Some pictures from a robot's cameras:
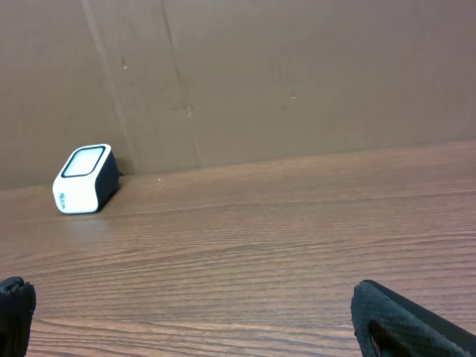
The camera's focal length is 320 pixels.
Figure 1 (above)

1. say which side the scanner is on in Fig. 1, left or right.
Left.
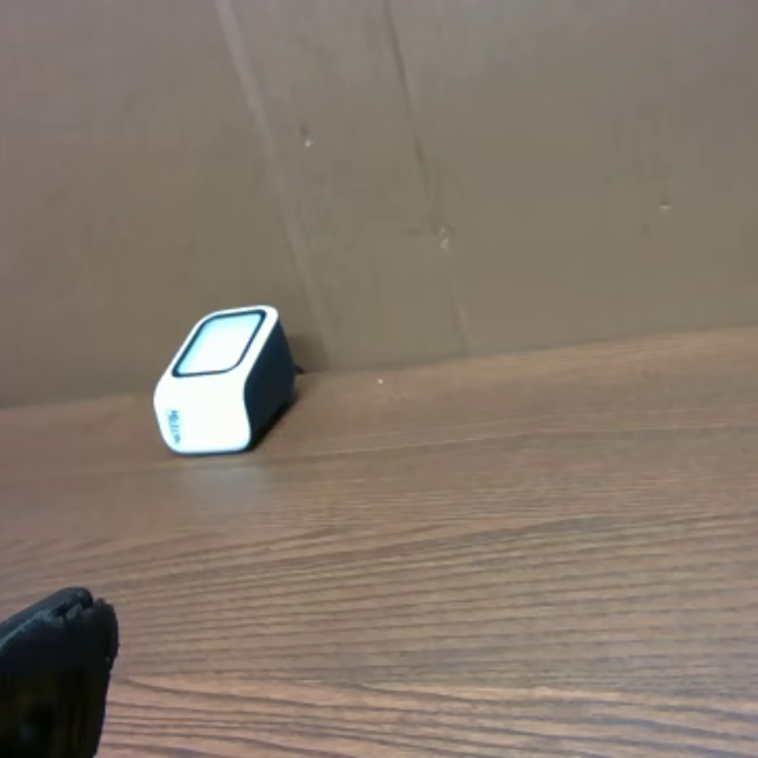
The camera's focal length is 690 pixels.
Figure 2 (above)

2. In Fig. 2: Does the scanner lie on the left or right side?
Left.
